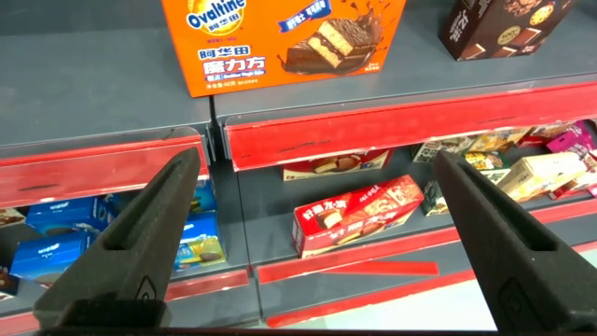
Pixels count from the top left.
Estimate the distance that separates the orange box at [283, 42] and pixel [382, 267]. 34.5 inches
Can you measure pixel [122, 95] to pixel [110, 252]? 9.3 inches
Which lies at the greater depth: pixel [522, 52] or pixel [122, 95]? Pixel [522, 52]
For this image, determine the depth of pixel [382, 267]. 37.6 inches
